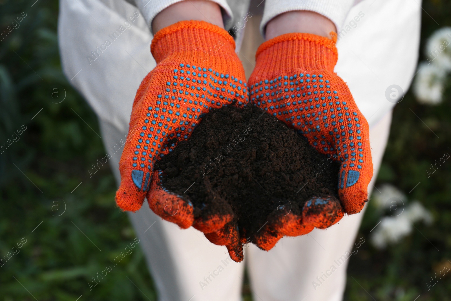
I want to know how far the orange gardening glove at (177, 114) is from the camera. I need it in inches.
17.3in

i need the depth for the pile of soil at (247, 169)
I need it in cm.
43.8cm

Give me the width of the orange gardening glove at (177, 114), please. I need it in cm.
9.7cm

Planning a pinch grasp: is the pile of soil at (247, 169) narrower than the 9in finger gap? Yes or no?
yes

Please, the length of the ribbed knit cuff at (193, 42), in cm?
7.8cm

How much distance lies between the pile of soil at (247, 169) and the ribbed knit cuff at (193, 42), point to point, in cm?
13.1cm

